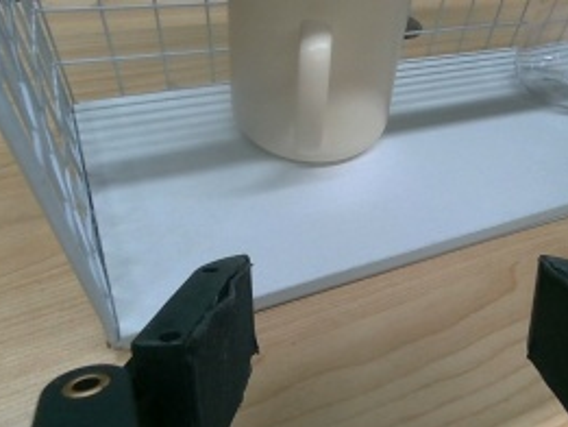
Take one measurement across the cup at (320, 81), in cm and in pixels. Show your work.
Physical size ≈ 7.7 cm
Endpoints: (231, 81), (392, 81)
Size in the image = 392 - 231 = 161 px
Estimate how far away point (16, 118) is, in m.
0.104
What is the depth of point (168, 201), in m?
0.218
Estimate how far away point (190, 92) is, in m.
0.271
